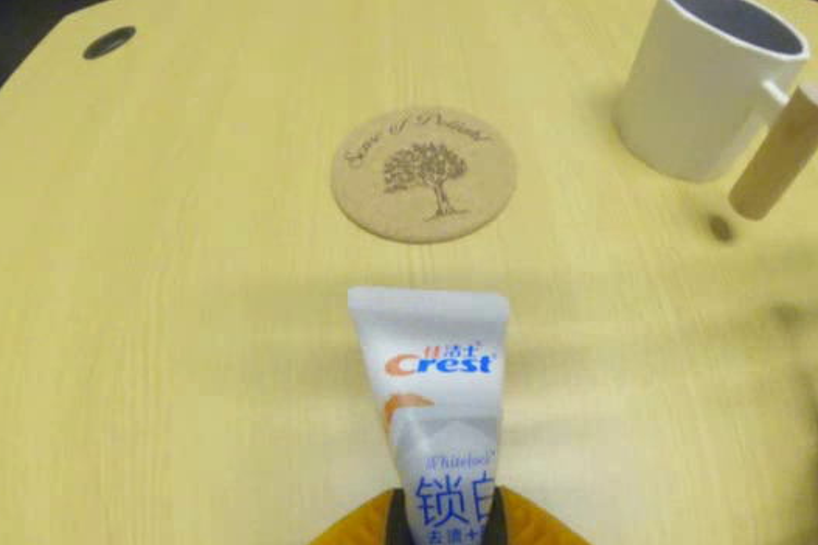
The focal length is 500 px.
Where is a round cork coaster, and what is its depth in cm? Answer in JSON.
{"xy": [422, 165], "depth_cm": 24.5}
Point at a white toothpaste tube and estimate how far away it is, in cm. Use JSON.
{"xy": [422, 340], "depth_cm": 12.9}
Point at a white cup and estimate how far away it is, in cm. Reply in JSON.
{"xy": [719, 61], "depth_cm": 17.9}
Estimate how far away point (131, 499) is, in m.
0.164
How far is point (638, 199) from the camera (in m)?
0.243
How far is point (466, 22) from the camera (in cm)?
33.0
